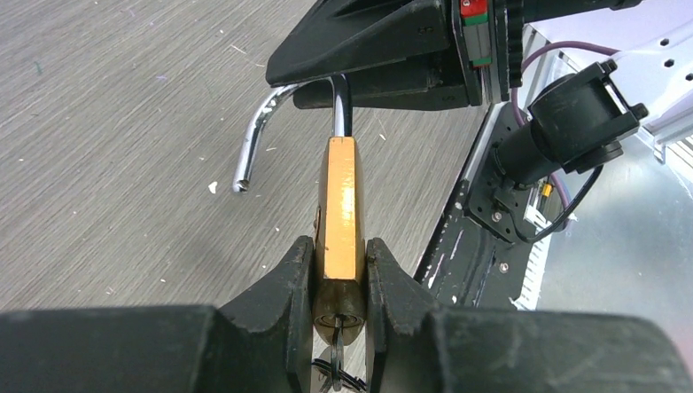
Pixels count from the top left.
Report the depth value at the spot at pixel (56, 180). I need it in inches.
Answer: 10.6
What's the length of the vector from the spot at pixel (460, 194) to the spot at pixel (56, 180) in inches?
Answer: 14.4
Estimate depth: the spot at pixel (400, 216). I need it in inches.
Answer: 14.9
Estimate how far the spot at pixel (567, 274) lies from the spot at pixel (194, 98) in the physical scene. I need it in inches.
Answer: 17.3
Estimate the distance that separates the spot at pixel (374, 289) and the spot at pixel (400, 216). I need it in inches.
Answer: 11.3
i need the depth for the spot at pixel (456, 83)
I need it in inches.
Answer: 6.2
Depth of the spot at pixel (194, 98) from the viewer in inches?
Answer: 13.3
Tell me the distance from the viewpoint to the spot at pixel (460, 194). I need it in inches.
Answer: 16.6
